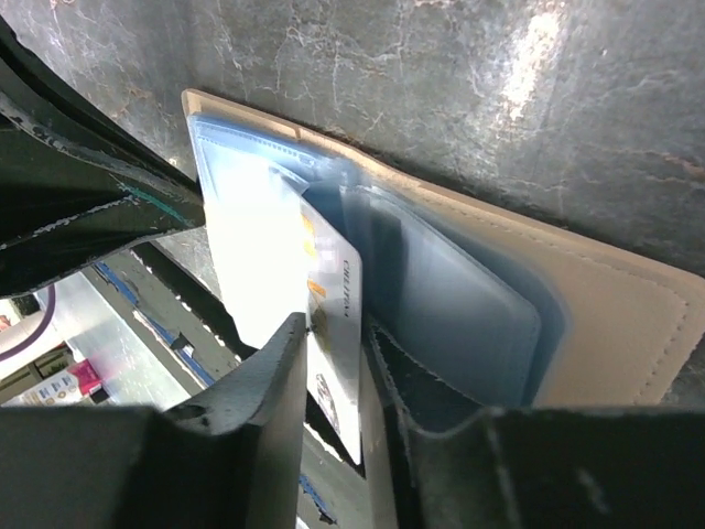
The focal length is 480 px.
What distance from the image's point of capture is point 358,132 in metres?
0.120

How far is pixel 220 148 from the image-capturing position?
0.495ft

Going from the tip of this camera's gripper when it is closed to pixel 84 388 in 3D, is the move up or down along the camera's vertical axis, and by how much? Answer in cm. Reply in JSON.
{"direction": "down", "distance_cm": 17.5}

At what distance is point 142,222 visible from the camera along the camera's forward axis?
17.4 cm

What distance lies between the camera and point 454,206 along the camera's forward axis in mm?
106

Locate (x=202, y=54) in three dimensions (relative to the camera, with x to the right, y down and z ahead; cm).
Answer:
(-4.8, -6.7, 15.0)

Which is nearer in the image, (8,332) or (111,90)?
(111,90)

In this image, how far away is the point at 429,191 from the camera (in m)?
0.109

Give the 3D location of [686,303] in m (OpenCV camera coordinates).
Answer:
(0.058, 0.007, 0.084)

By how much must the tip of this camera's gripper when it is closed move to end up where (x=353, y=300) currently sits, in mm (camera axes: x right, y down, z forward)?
(6, -8, -24)

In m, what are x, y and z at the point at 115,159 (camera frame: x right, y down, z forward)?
(-0.074, -0.033, 0.146)

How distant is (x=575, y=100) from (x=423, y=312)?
0.061 m

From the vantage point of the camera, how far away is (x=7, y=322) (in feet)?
4.329

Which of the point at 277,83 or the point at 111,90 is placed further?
the point at 111,90

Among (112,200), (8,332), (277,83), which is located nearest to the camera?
(277,83)

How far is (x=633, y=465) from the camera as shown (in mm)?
32

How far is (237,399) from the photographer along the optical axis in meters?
0.080

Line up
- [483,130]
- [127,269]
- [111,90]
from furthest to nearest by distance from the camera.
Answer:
[127,269] → [111,90] → [483,130]

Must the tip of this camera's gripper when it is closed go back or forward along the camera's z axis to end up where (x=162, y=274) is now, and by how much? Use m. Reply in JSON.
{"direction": "forward", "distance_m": 0.142}

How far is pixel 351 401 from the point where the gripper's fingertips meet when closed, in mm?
25

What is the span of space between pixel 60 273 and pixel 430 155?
0.435ft

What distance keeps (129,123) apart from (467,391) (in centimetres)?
18.9

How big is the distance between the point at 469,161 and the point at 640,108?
33 millimetres

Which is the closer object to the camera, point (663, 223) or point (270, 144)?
point (663, 223)

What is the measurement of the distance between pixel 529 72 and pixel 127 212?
0.139 m

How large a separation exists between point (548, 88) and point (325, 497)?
0.238 metres

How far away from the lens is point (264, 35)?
0.126 metres
